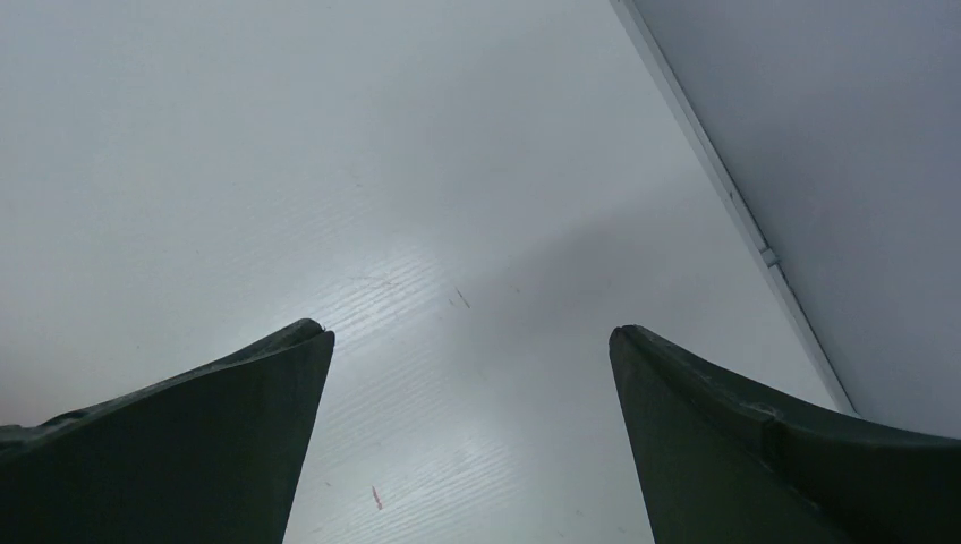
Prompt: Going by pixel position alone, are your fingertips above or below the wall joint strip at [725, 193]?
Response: Below.

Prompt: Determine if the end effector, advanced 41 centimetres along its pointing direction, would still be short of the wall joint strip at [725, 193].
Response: No.

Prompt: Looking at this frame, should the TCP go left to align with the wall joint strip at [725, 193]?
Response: No.

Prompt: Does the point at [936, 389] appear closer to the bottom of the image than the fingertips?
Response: Yes.

